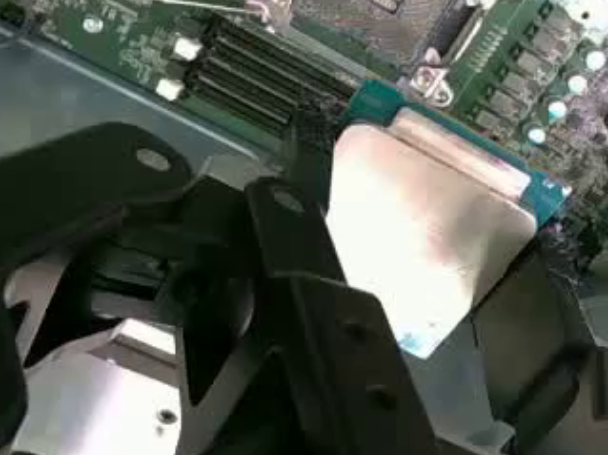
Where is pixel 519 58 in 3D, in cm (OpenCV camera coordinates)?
(9.1, -7.1, 31.5)

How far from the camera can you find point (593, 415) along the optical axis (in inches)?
4.01

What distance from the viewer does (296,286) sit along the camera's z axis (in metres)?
0.087

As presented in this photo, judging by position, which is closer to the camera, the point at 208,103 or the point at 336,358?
the point at 336,358

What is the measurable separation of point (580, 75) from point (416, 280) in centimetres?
20.6

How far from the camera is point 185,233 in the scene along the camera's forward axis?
10.2cm

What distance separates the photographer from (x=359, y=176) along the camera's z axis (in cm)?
14.0

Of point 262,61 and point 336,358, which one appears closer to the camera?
point 336,358

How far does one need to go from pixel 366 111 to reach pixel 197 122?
221 mm

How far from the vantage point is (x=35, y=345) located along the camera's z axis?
0.098 m

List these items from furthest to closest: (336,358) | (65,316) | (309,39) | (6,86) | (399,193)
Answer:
(309,39) > (6,86) > (399,193) > (65,316) > (336,358)

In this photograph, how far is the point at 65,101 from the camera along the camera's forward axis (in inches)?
12.38

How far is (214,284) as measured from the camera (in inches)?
4.22

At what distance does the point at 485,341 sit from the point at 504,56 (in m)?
0.206

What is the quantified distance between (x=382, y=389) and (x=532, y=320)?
6.6 cm

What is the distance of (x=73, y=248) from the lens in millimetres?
90

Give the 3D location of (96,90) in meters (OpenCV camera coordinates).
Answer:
(-0.087, -0.058, 0.331)

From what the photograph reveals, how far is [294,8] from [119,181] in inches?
9.29

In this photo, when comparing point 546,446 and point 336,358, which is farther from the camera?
point 546,446

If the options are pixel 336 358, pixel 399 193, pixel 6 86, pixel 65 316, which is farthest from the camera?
pixel 6 86

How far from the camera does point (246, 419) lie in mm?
90

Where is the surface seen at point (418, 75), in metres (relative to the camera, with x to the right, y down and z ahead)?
(0.049, -0.065, 0.325)

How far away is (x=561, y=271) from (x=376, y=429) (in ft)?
0.262
